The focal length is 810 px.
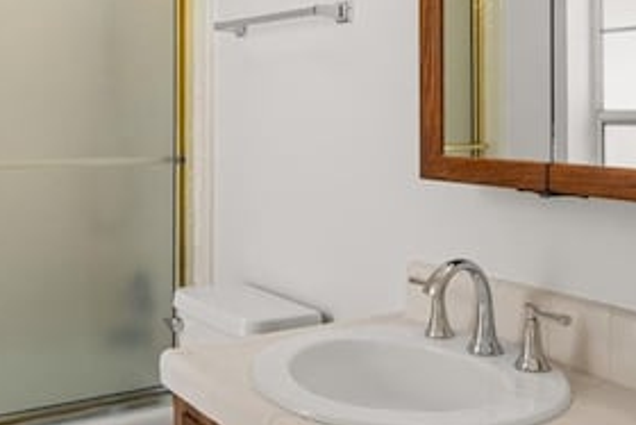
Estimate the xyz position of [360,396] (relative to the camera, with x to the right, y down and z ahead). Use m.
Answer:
(0.07, 0.31, 1.45)

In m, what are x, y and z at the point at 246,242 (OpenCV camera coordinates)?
(-0.20, 0.08, 2.23)

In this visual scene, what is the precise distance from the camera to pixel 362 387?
147cm

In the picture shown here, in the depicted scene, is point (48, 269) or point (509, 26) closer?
point (509, 26)

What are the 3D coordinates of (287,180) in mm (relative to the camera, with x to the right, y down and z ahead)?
(-79, -83, 2026)

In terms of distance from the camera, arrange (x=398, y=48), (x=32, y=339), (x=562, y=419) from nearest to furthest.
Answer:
1. (x=562, y=419)
2. (x=398, y=48)
3. (x=32, y=339)

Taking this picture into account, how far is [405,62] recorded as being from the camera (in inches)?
63.7

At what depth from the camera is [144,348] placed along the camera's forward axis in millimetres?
2547

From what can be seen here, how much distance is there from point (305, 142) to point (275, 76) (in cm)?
22

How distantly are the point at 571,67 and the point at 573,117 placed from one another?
79 millimetres

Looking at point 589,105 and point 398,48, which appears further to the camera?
point 398,48

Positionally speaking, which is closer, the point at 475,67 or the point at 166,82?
the point at 475,67

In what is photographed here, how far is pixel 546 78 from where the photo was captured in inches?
51.8

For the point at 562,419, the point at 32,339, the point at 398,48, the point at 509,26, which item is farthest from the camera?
the point at 32,339

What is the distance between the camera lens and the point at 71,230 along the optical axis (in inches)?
92.7

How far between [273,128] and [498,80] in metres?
0.79

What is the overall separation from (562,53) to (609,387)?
506 millimetres

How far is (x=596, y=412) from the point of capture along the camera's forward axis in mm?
1184

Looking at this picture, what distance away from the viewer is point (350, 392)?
1449 millimetres

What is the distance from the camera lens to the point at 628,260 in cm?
129

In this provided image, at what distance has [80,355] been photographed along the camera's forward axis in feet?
7.93

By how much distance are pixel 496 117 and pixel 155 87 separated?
135cm

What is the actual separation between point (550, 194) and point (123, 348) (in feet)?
5.23
